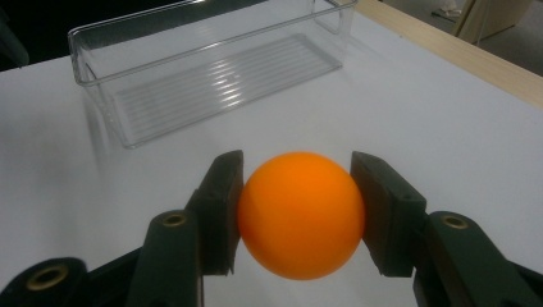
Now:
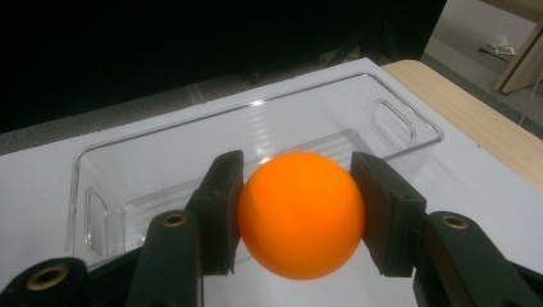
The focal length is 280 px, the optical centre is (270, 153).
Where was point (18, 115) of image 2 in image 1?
out of view
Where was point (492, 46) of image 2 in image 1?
[443, 10]
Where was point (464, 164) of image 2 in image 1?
[389, 48]
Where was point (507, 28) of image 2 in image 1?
out of view
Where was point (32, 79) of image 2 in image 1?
out of view
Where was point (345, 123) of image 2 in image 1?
[293, 27]
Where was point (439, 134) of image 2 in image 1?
[355, 0]
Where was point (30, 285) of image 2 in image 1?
on the gripper
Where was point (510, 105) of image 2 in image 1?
hidden
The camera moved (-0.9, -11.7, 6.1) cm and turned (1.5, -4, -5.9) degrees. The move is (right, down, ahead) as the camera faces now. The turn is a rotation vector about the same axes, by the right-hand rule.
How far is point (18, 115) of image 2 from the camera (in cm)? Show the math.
Same point in image 1: out of view, so can't triangulate
Depth by eye ≈ 106.9 cm
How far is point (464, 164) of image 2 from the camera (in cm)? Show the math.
Same point in image 1: (389, 48)
Lens distortion: small
Corrected for the turn = (389, 48) rotated by (-1.5, 4, 5.9) degrees = (422, 67)
Shift in y = 67 - 164 = -97 px
Pixels from centre = 67 - 153 = -86 px
Depth = (focal length * move down - pixels from centre * move ahead) / shift = (280 * (-11.7) - (-86) * 6.1) / (-97) = (-3276 - (-524.6)) / (-97) = -2751.4 / (-97) = 28.4 cm
